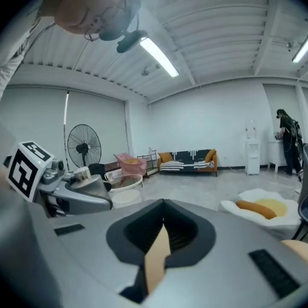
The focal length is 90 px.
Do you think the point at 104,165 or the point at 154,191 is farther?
the point at 104,165

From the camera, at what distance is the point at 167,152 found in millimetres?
3120

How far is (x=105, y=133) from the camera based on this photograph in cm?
240.8

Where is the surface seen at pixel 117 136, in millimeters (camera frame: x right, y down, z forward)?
(-1145, -543, 2703)

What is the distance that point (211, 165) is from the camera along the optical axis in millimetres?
1880

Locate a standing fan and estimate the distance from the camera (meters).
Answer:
(85, 146), 1.366 meters

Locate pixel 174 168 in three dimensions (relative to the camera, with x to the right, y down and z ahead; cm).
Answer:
(57.4, 40.9, 252.2)

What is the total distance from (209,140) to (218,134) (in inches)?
13.09

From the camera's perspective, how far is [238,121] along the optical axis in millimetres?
1846

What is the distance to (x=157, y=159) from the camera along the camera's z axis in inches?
113.76

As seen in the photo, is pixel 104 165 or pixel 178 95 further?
pixel 178 95

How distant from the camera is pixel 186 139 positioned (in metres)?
2.886

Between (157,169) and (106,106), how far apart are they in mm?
2656

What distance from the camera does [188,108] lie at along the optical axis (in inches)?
106.85

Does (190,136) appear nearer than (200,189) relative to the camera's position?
No

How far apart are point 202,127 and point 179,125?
790mm

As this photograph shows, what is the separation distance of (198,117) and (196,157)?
4.237 feet

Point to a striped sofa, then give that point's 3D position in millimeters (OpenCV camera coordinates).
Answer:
(188, 161), at (1006, 222, 2503)

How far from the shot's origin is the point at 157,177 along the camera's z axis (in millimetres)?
2725
